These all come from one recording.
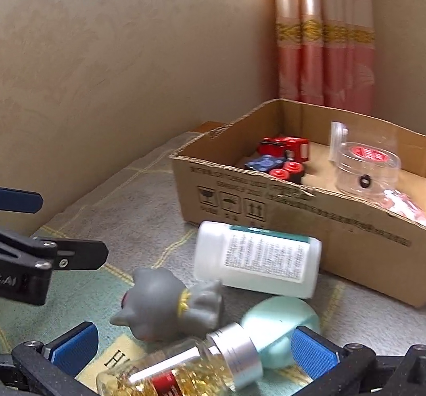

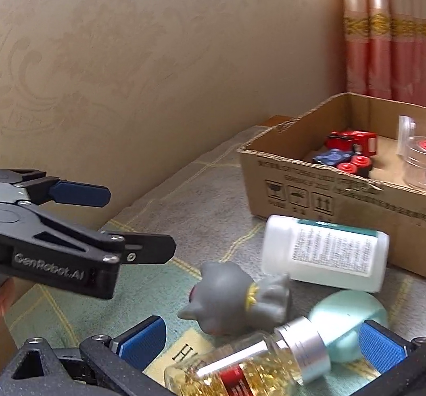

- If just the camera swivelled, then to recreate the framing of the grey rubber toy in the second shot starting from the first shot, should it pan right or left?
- left
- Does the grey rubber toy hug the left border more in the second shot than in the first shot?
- no
